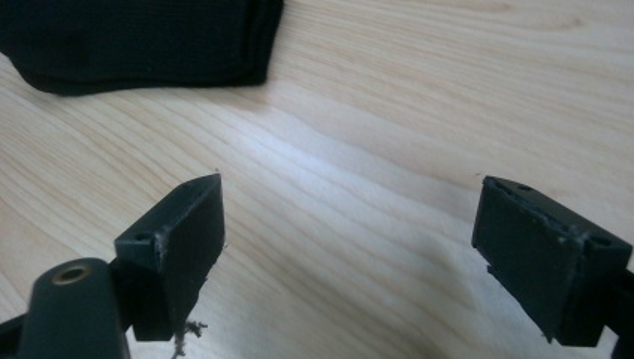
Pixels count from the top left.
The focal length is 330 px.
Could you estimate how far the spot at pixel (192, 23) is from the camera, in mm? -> approximately 179 mm
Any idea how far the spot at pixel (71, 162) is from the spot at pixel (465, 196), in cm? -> approximately 18.3 cm
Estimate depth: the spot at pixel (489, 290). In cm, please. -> approximately 10.9 cm
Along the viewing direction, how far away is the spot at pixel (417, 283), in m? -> approximately 0.113 m
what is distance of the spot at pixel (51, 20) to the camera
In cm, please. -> approximately 19.7 cm
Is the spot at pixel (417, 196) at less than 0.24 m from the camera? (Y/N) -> Y
